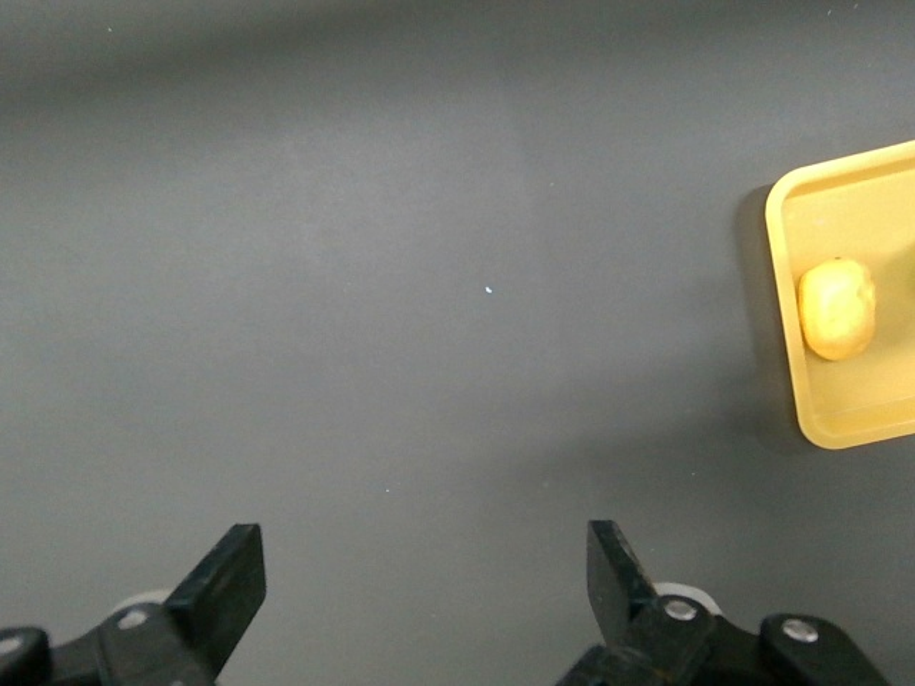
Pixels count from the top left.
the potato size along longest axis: 8.9 centimetres
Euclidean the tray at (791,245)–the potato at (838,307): 7.4 centimetres
